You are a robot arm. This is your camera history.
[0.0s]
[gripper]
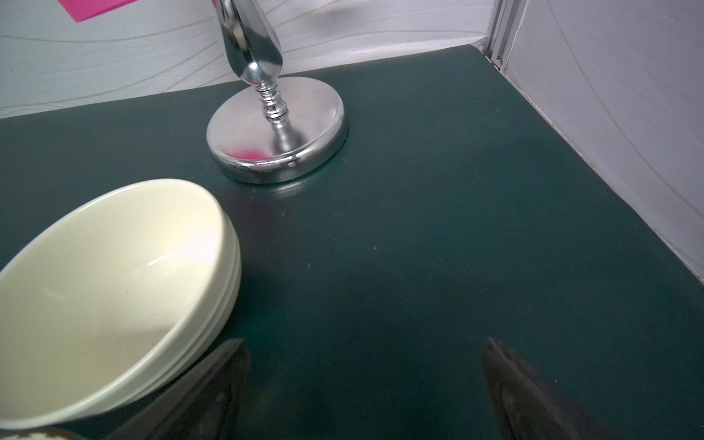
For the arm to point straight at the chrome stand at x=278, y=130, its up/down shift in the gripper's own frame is 48 mm up.
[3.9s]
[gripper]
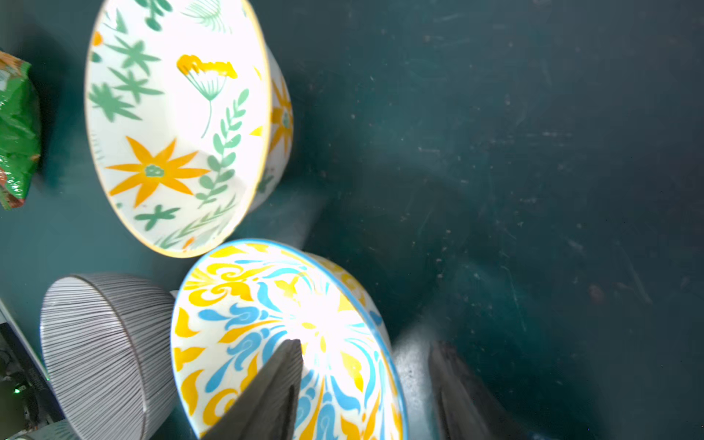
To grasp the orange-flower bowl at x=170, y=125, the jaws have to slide left.
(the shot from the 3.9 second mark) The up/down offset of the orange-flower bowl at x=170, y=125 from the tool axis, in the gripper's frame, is 67 mm up.
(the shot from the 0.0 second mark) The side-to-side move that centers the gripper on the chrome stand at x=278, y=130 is 83 mm left.
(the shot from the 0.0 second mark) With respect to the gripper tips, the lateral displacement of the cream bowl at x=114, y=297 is 154 mm left.
